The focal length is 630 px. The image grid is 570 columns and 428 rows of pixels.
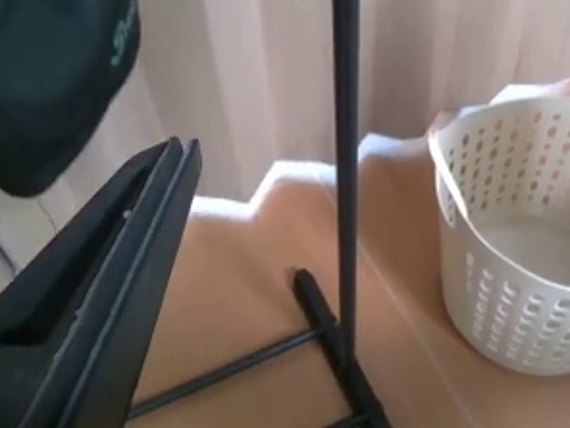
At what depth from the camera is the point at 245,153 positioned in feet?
3.825

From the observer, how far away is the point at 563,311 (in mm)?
790

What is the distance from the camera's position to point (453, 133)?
95.4 centimetres

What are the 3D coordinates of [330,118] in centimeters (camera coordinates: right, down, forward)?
(8.8, -18.5, 121.0)

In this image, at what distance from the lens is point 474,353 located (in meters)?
1.050

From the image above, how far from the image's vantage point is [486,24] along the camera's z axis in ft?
3.894

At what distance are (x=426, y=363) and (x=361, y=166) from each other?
1.510 feet

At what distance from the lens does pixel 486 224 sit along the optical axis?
45.34 inches

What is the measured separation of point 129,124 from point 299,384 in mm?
489

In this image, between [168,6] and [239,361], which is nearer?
[168,6]

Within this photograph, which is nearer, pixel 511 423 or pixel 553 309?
pixel 553 309

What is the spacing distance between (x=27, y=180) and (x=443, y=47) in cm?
87.0

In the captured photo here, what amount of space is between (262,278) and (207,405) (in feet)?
0.799

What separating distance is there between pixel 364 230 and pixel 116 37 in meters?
0.761

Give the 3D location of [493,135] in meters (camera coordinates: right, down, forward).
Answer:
(0.345, -0.130, 1.005)

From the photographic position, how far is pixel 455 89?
131.1cm

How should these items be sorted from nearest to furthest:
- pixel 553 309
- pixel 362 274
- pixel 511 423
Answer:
1. pixel 553 309
2. pixel 511 423
3. pixel 362 274

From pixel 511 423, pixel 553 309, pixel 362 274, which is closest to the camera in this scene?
pixel 553 309

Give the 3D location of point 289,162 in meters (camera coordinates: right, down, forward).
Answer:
(0.013, -0.107, 1.307)

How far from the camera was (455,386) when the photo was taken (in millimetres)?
1017

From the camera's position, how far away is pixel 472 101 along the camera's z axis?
135.2cm

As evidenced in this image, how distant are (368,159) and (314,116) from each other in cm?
20.1

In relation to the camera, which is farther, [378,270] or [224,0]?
[378,270]
